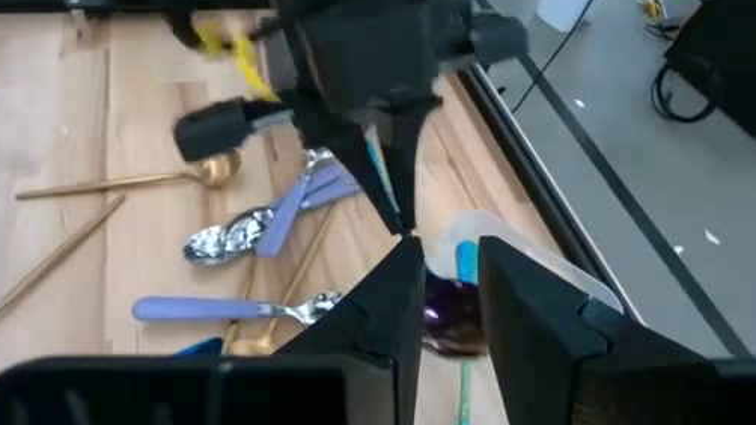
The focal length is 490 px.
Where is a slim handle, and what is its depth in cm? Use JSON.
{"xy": [154, 309], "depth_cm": 34.2}
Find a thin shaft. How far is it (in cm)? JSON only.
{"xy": [85, 232], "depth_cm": 38.4}
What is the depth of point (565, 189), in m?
1.667
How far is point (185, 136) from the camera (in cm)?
21.9
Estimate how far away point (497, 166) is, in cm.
53.2
